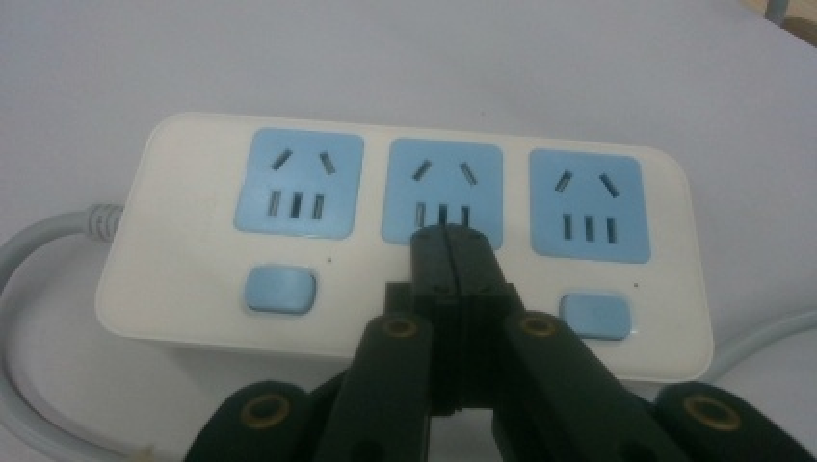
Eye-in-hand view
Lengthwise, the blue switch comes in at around 1.8 centimetres.
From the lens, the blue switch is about 10.9 centimetres away.
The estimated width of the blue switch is 1.3 centimetres.
